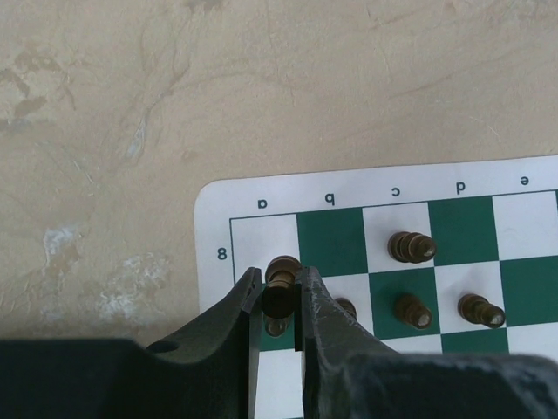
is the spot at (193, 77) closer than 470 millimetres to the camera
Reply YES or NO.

YES

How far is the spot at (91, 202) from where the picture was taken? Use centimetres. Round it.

roughly 22 centimetres

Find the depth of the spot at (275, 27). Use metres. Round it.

roughly 0.22 metres

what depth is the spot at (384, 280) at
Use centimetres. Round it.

roughly 20 centimetres

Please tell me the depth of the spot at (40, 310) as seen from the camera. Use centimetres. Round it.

roughly 21 centimetres

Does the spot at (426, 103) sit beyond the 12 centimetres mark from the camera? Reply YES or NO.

YES

